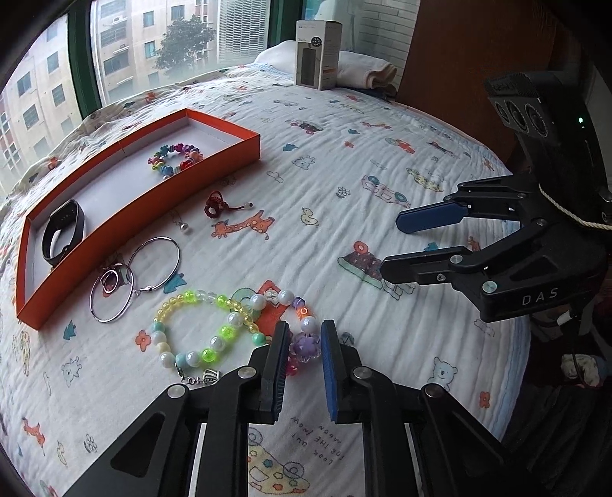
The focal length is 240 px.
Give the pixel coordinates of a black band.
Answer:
[63,229]

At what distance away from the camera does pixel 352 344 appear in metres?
0.129

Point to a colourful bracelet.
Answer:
(174,159)

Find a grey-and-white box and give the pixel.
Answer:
(318,54)

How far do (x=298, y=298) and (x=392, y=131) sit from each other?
12.51 inches

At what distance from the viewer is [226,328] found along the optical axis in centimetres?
12.5

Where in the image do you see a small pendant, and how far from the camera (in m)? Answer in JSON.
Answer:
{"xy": [184, 228], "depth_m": 0.165}

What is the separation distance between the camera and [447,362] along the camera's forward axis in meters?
0.121

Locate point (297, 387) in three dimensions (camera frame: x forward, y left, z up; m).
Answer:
(0.114, 0.005, -0.065)

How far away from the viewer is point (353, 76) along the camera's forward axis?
41.1cm

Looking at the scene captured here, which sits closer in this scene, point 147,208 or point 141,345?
point 141,345

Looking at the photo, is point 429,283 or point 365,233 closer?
point 429,283

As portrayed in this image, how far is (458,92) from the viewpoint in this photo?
1.051 ft

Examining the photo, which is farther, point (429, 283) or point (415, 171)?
point (415, 171)

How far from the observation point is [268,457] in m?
0.090

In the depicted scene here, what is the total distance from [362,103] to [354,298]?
1.391 feet

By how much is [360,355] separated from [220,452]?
3.89 inches

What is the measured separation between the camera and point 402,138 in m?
0.298

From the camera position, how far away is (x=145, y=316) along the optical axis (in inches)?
4.99

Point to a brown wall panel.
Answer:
[459, 46]

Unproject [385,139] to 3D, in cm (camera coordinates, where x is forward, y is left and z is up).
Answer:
(28.6, -11.2, 18.0)

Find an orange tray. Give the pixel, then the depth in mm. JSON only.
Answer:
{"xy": [230, 159], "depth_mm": 198}

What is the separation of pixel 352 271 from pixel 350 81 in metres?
0.519
